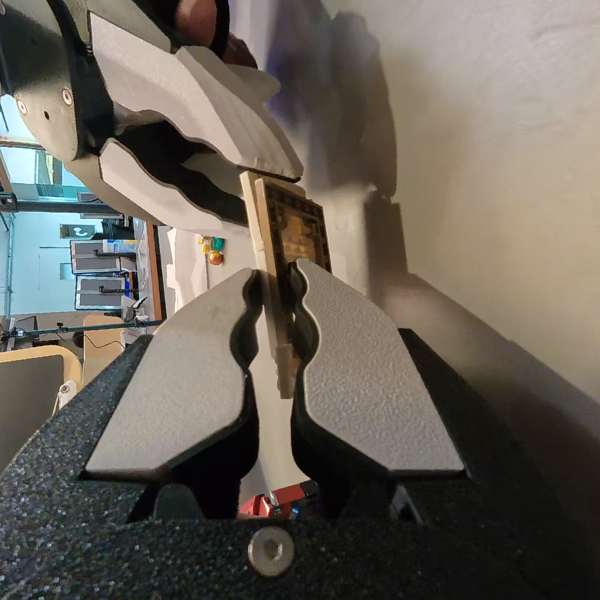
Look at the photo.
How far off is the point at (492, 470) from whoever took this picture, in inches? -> approximately 2.6 in
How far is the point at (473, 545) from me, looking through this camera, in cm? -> approximately 5.6 cm
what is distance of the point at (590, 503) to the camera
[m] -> approximately 0.092 m
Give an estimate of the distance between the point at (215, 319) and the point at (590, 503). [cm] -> approximately 9.9 cm
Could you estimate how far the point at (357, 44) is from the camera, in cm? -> approximately 15.7 cm
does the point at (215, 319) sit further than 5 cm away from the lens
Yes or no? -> yes
